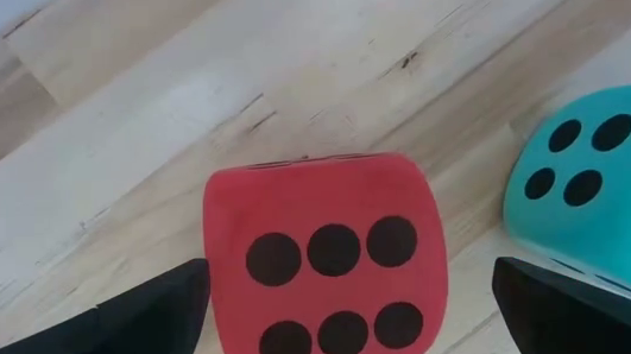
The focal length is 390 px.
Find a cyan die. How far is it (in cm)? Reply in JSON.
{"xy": [603, 194], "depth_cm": 15.1}
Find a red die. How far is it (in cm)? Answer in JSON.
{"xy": [323, 235], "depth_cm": 11.6}
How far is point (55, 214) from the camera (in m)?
0.176
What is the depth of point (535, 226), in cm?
18.0
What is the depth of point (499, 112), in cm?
20.6
